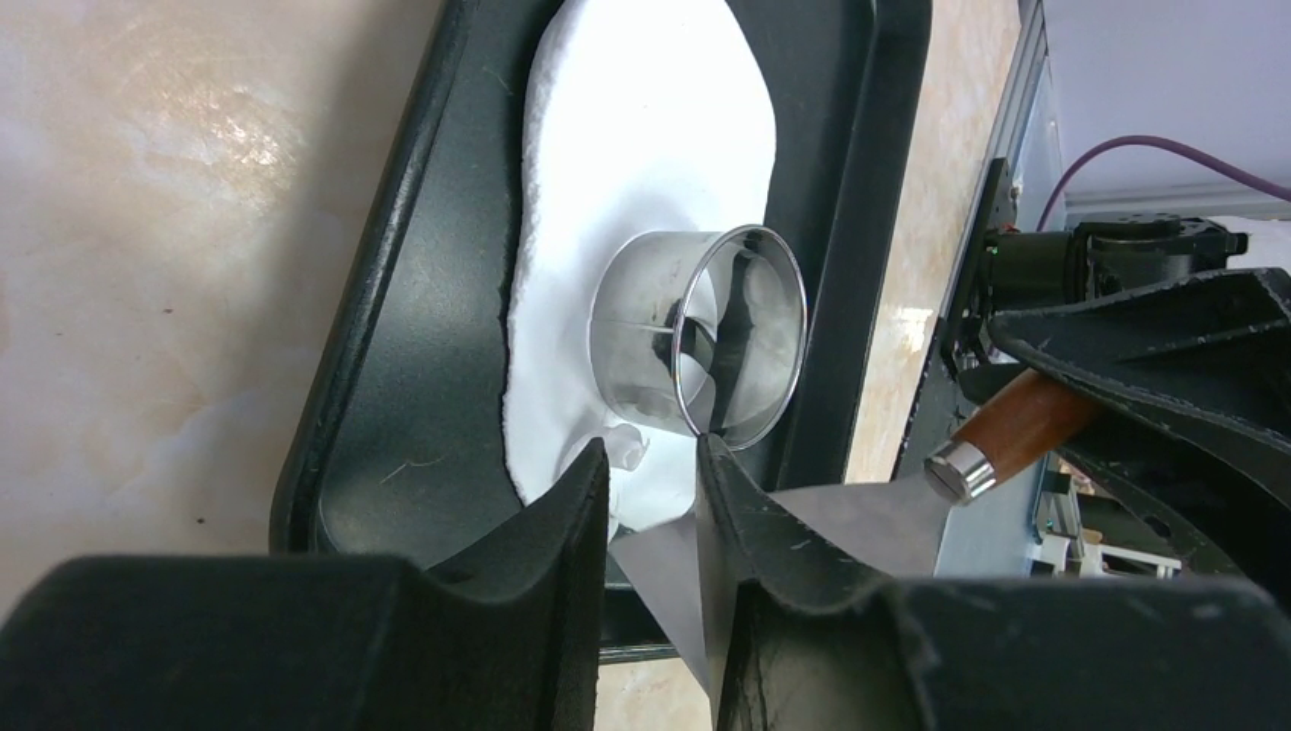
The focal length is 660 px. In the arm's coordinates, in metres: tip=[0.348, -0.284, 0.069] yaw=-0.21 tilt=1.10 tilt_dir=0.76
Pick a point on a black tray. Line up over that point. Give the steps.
Black tray: at (392, 483)
Going straight down, the gripper lands at: (518, 429)
Error right in the picture ≈ -0.037 m
Error up in the picture ≈ -0.010 m
Picture right, in the arm's axes = (cos(yaw), sin(yaw)) = (cos(-0.21), sin(-0.21)) = (0.978, -0.208)
Picture up, in the arm's axes = (-sin(yaw), cos(yaw)) = (0.208, 0.978)
Move = error right × picture right + error up × picture up = -0.037 × (0.978, -0.208) + (-0.010) × (0.208, 0.978) = (-0.038, -0.002) m
Target = tip + move = (0.348, -0.284) + (-0.038, -0.002) = (0.310, -0.286) m
Distance to move = √((-0.038)² + (-0.002)²) = 0.038 m
Already lined up (within 0.02 m)? 0.038 ≥ 0.02, so no
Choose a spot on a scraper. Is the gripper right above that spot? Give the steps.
Scraper: at (880, 518)
Going straight down, the gripper lands at: (518, 429)
Error right in the picture ≈ 0.084 m
Error up in the picture ≈ -0.029 m
Picture right, in the arm's axes = (cos(yaw), sin(yaw)) = (cos(-0.21), sin(-0.21)) = (0.978, -0.208)
Picture up, in the arm's axes = (-sin(yaw), cos(yaw)) = (0.208, 0.978)
Move = error right × picture right + error up × picture up = 0.084 × (0.978, -0.208) + (-0.029) × (0.208, 0.978) = (0.076, -0.046) m
Target = tip + move = (0.348, -0.284) + (0.076, -0.046) = (0.424, -0.330) m
Distance to move = √(0.076² + (-0.046)²) = 0.089 m
Lined up (within 0.02 m)? 0.089 ≥ 0.02, so no
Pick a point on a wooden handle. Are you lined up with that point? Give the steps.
Wooden handle: at (1037, 411)
Going straight down, the gripper lands at: (518, 429)
Error right in the picture ≈ 0.131 m
Error up in the picture ≈ 0.002 m
Picture right, in the arm's axes = (cos(yaw), sin(yaw)) = (cos(-0.21), sin(-0.21)) = (0.978, -0.208)
Picture up, in the arm's axes = (-sin(yaw), cos(yaw)) = (0.208, 0.978)
Move = error right × picture right + error up × picture up = 0.131 × (0.978, -0.208) + 0.002 × (0.208, 0.978) = (0.129, -0.025) m
Target = tip + move = (0.348, -0.284) + (0.129, -0.025) = (0.477, -0.309) m
Distance to move = √(0.129² + (-0.025)²) = 0.131 m
Lined up (within 0.02 m)? 0.131 ≥ 0.02, so no
